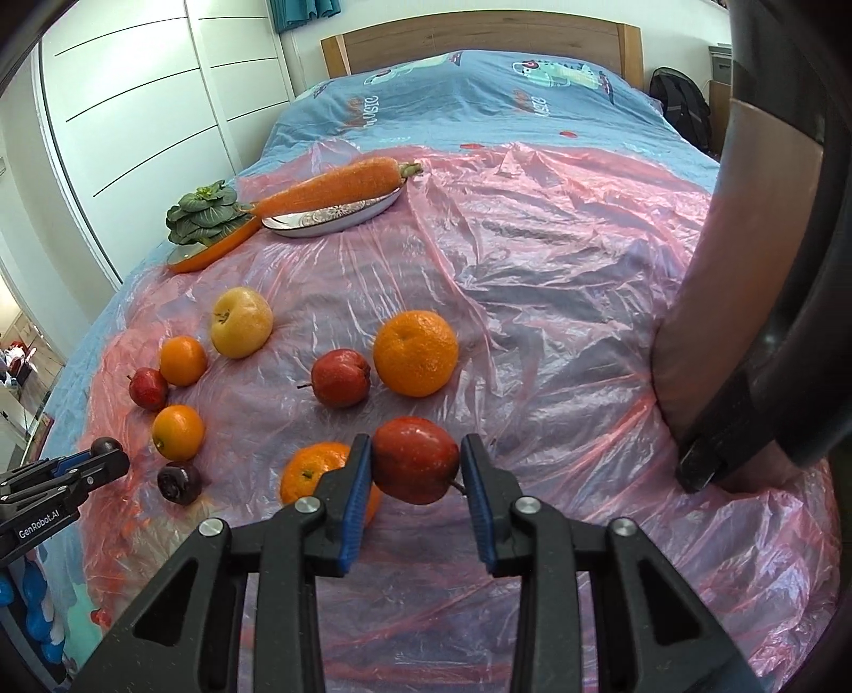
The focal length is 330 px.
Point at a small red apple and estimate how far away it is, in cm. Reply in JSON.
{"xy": [341, 377], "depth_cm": 16.3}
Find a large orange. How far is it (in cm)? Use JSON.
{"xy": [416, 353], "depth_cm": 15.8}
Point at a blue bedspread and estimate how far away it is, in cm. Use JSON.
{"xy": [480, 102], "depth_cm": 72.4}
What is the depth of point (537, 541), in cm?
6.3
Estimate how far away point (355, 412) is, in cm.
17.3
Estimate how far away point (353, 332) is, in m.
0.205
